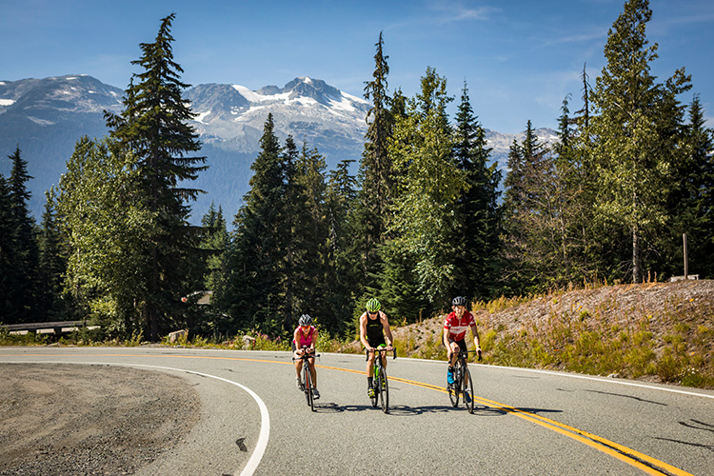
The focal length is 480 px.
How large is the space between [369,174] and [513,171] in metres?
17.4

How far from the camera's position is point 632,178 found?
80.8 feet

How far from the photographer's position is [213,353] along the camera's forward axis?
23031 mm

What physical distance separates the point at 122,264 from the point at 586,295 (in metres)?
27.6

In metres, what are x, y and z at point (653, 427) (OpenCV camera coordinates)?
(4.16, 2.67, 6.67)

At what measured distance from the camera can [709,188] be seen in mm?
30688

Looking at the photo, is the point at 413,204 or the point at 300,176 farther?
the point at 300,176

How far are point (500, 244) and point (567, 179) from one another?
8.43 meters

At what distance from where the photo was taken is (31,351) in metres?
26.0

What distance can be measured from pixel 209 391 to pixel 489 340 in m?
9.71

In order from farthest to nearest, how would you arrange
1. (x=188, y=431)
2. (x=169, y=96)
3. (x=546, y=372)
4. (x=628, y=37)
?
(x=169, y=96) → (x=628, y=37) → (x=546, y=372) → (x=188, y=431)

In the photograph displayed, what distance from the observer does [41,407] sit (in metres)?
11.1

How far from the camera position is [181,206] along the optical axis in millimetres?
36031

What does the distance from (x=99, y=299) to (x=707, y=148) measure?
142 ft

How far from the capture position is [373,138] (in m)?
38.2

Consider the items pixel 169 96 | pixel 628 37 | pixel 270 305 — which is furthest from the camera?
pixel 270 305

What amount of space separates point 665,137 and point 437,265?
1674cm

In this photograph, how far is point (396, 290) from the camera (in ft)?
114

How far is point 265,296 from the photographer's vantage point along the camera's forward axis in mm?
44531

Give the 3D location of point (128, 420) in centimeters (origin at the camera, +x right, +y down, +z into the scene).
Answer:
(-434, 347, 905)

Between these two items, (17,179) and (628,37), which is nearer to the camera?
(628,37)

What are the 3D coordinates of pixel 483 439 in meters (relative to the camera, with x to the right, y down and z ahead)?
(1.70, 2.71, 6.40)

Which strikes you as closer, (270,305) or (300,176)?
(270,305)
